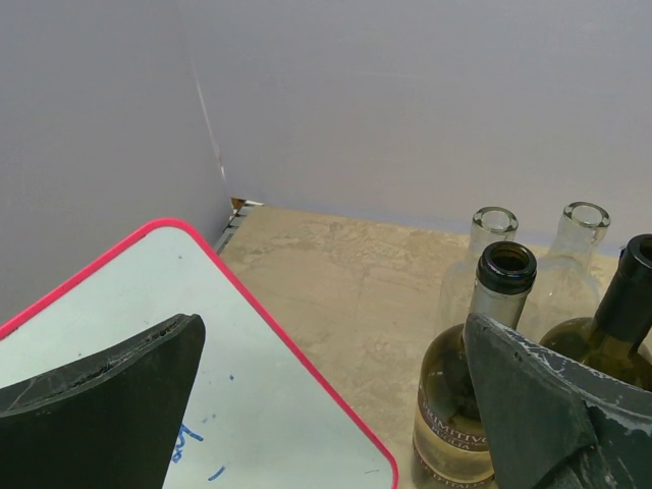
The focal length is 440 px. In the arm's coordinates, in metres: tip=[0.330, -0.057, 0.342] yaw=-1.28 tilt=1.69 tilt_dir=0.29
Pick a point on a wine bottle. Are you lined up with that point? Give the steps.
Wine bottle: at (451, 464)
Spot straight below the gripper: below the image
Gap right in the image ≈ 0.071 m
Gap up in the image ≈ 0.040 m
Image right, in the arm's axes = (cos(yaw), sin(yaw)) = (cos(-1.28), sin(-1.28)) = (0.287, -0.958)
Image up, in the arm's axes = (-sin(yaw), cos(yaw)) = (0.958, 0.287)
Move = gap right × image right + gap up × image up = 0.071 × (0.287, -0.958) + 0.040 × (0.958, 0.287) = (0.059, -0.057) m
Goal = tip + move = (0.330, -0.057) + (0.059, -0.057) = (0.389, -0.114) m
Distance to move = √(0.059² + (-0.057)²) = 0.082 m
Lined up (within 0.02 m)? 0.082 ≥ 0.02, so no
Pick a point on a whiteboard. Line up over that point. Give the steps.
Whiteboard: at (274, 433)
Spot straight below the gripper: below the image
Gap right in the image ≈ -0.058 m
Gap up in the image ≈ 0.058 m
Image right, in the arm's axes = (cos(yaw), sin(yaw)) = (cos(-1.28), sin(-1.28)) = (0.287, -0.958)
Image up, in the arm's axes = (-sin(yaw), cos(yaw)) = (0.958, 0.287)
Move = gap right × image right + gap up × image up = -0.058 × (0.287, -0.958) + 0.058 × (0.958, 0.287) = (0.039, 0.072) m
Goal = tip + move = (0.330, -0.057) + (0.039, 0.072) = (0.369, 0.015) m
Distance to move = √(0.039² + 0.072²) = 0.082 m
Lined up to begin with (within 0.02 m)? 0.082 ≥ 0.02, so no
